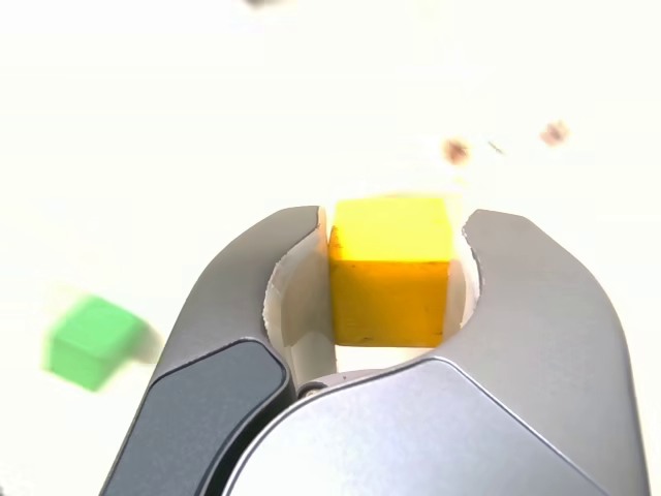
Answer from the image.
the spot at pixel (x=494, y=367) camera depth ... 6.1 centimetres
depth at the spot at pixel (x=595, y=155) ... 16.9 centimetres
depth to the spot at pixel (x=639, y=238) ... 18.2 centimetres
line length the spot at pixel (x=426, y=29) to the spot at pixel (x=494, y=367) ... 14.5 centimetres
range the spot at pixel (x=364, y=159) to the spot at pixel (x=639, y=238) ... 13.1 centimetres
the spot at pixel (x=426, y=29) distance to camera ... 15.9 centimetres
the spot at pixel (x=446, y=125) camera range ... 17.6 centimetres
